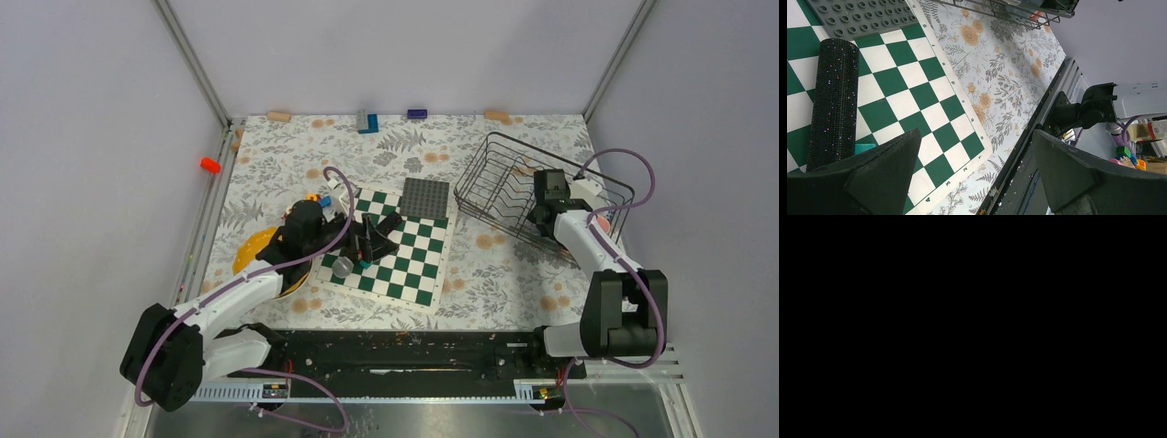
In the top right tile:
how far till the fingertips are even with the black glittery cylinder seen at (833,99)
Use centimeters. 5
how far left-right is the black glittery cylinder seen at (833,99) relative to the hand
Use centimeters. 15 left
